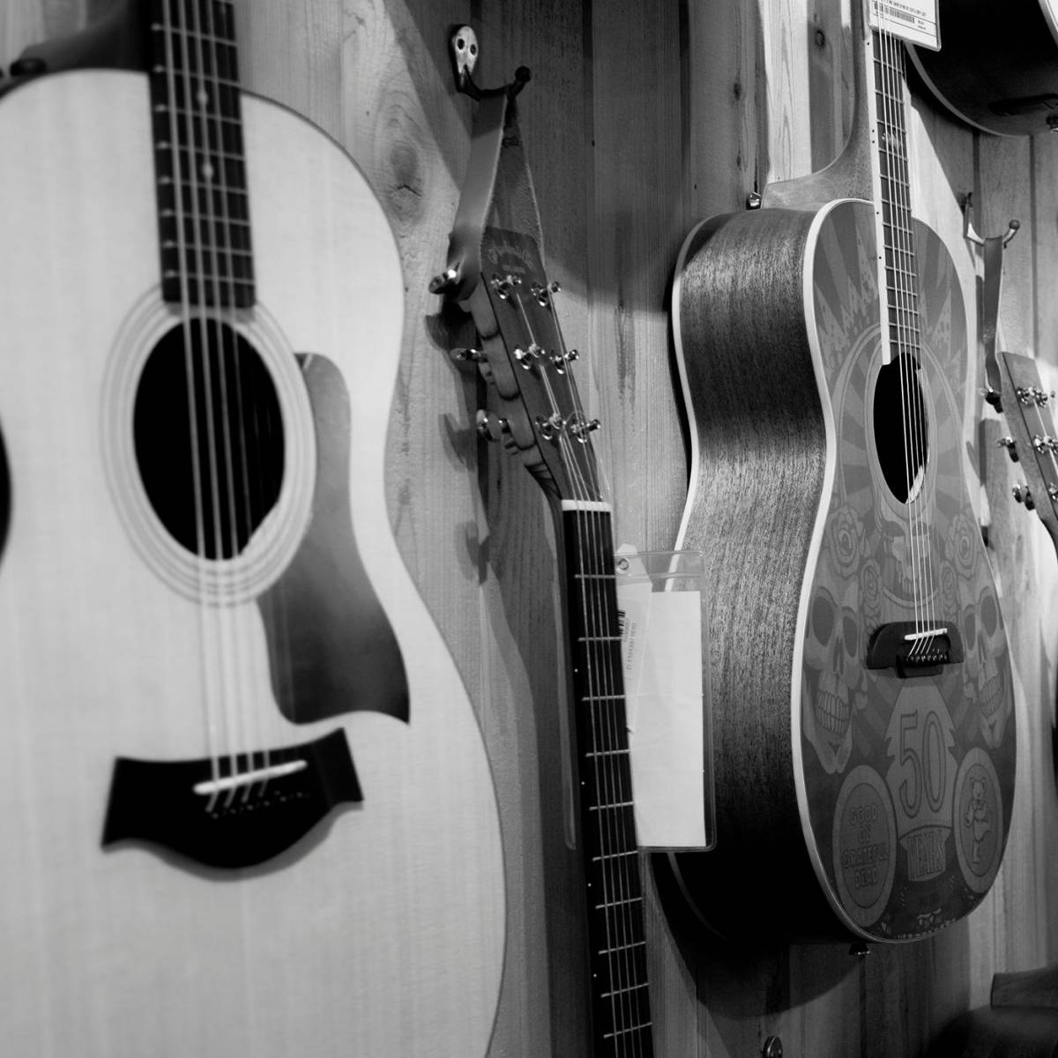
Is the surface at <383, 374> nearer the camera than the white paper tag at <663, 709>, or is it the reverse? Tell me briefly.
The surface at <383, 374>, I think.
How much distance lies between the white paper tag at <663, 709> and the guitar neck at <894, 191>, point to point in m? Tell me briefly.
That's roughly 0.48 m.
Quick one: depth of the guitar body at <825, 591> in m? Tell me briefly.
The depth is 1.42 m.
